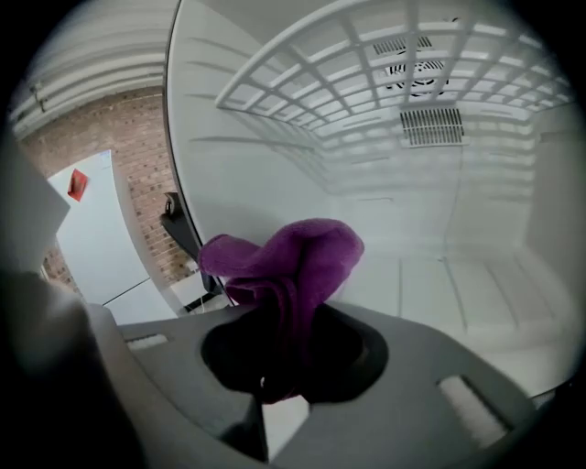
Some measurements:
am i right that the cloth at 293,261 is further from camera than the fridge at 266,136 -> no
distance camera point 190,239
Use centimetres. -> 81.4 cm
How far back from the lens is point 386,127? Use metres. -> 0.143 m
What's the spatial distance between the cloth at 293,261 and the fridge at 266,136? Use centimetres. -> 12.4 cm
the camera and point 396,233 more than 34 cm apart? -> no
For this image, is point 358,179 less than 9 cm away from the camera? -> no
